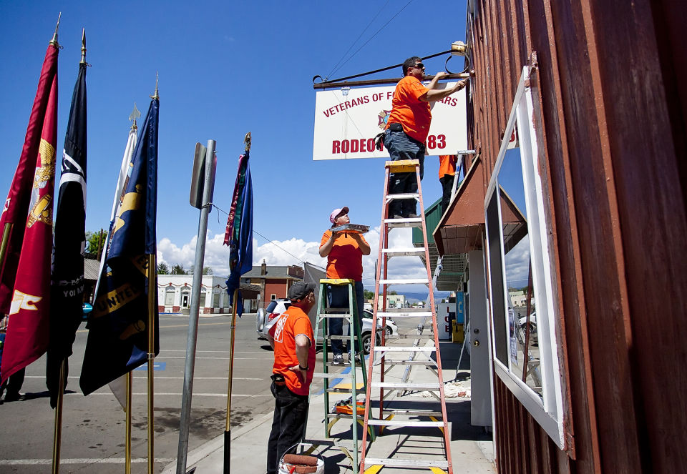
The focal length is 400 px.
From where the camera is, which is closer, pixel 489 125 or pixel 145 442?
pixel 489 125

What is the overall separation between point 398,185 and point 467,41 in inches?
125

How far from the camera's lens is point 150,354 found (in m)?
2.78

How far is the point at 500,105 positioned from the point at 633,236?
2.14 metres

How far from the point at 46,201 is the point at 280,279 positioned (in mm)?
59876

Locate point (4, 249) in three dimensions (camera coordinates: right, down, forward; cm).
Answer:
(-198, 8, 236)

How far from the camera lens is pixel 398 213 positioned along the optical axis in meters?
4.29

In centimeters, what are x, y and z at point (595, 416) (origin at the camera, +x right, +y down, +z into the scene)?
(74, 53, 118)

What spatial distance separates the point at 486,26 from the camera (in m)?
3.58

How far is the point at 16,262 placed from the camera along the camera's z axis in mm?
2527

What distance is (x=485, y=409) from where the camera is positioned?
4.64 metres

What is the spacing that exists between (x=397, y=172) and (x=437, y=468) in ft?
9.18

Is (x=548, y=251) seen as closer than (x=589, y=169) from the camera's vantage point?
No

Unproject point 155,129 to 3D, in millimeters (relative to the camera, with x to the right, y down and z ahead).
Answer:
(-1436, -820, 3078)

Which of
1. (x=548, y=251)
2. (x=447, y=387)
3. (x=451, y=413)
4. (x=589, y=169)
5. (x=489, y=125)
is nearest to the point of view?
(x=589, y=169)

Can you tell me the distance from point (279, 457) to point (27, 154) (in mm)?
2885

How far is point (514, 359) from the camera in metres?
2.43

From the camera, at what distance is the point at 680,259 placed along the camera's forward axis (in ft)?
2.45

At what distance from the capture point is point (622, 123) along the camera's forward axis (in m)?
0.94

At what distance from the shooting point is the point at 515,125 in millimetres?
2018

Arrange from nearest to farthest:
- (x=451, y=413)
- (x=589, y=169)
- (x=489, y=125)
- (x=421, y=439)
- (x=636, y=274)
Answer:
(x=636, y=274), (x=589, y=169), (x=489, y=125), (x=421, y=439), (x=451, y=413)

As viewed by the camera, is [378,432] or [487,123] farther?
[378,432]

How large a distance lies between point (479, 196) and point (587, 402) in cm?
301
